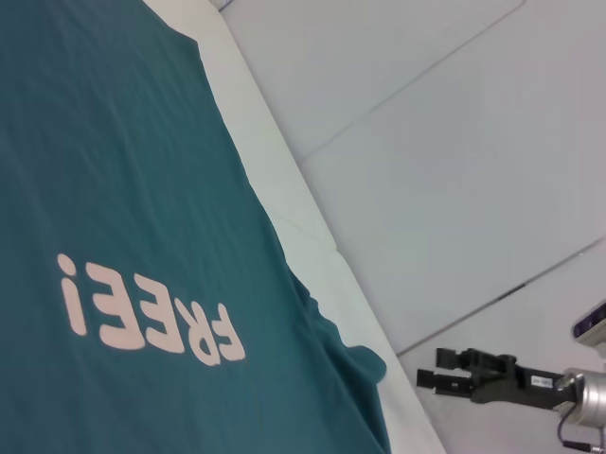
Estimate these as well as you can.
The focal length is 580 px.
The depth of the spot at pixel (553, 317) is 80.2 centimetres.
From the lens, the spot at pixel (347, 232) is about 95.9 centimetres away.
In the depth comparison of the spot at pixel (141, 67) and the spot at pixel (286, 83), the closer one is the spot at pixel (141, 67).
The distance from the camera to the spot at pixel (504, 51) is 91.0 centimetres.
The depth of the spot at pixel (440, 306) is 86.8 centimetres.
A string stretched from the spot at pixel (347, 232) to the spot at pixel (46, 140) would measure 63.9 centimetres.
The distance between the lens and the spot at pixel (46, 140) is 37.1 centimetres.
